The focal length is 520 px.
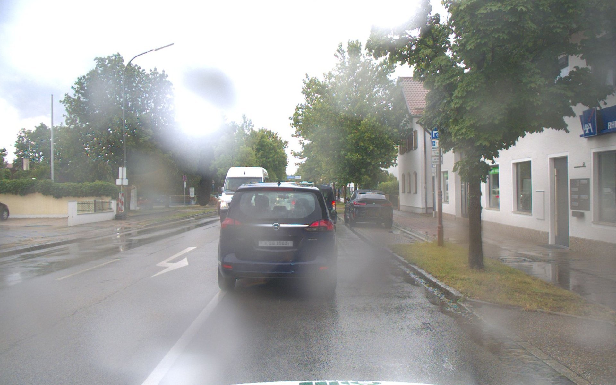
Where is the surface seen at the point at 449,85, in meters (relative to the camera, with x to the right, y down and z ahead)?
(2.58, -1.87, 9.81)

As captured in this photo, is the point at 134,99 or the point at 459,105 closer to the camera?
the point at 459,105

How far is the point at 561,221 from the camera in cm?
1453

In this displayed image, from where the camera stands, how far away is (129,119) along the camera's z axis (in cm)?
3559

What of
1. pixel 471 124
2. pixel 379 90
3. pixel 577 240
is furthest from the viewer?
pixel 379 90

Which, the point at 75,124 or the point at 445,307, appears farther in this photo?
the point at 75,124

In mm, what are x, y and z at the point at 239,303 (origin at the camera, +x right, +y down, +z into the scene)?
(-1007, 1476, 7056)

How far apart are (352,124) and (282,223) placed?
94.9 feet

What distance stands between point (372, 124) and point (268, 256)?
26.8 meters

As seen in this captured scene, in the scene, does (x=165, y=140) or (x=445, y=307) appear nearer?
(x=445, y=307)

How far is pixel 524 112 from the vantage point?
357 inches

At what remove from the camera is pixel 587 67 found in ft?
28.6

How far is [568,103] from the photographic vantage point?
9011mm

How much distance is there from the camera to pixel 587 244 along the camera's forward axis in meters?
12.8

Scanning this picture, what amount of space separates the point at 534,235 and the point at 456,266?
23.9ft

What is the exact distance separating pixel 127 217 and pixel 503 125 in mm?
28103

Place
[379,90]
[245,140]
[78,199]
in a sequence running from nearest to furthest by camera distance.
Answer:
[78,199] → [379,90] → [245,140]

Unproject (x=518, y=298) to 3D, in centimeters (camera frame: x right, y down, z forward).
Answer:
(288, 146, 724)

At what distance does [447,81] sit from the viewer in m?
8.73

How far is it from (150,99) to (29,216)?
13887mm

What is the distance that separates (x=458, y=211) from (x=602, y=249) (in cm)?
1320

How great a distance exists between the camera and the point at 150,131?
36223mm

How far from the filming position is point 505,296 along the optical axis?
7383 millimetres
